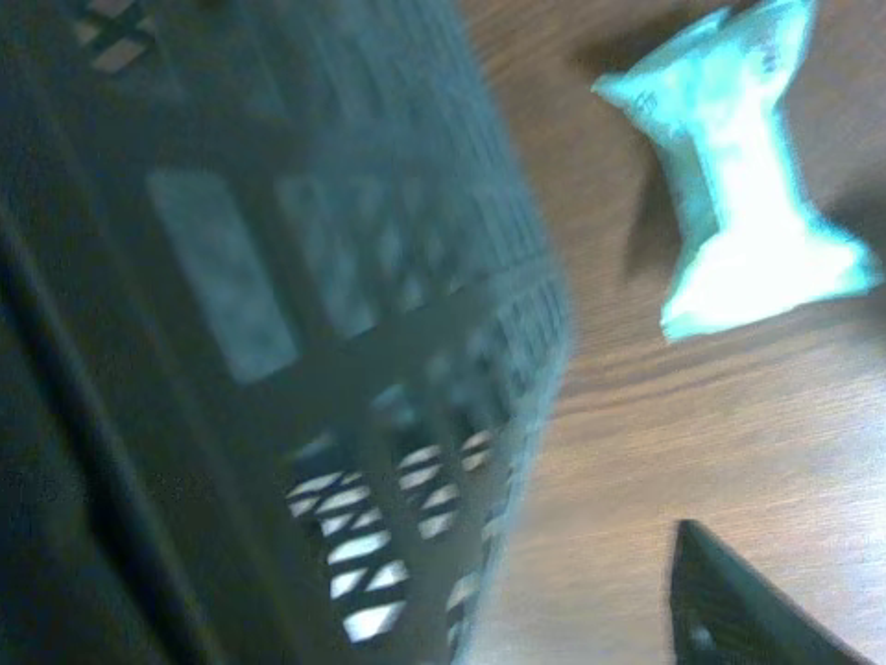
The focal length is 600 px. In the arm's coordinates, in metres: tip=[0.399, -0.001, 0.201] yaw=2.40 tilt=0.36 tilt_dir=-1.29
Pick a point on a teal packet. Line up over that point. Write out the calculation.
Teal packet: at (770, 259)
Spot straight below the gripper: (640, 303)
Error right in the image ≈ 0.052 m
Error up in the image ≈ 0.029 m
Image right, in the arm's axes = (cos(yaw), sin(yaw)) = (cos(2.40), sin(2.40)) = (-0.737, 0.675)
Image up, in the arm's axes = (-sin(yaw), cos(yaw)) = (-0.675, -0.737)
Move = error right · image right + error up · image up = 0.052 · (-0.737, 0.675) + 0.029 · (-0.675, -0.737) = (-0.058, 0.014) m
Goal = tip + move = (0.399, -0.001) + (-0.058, 0.014) = (0.341, 0.013) m
Length of the move = √((-0.058)² + 0.014²) = 0.060 m
Already lined up (within 0.02 m)? 0.060 ≥ 0.02, so no
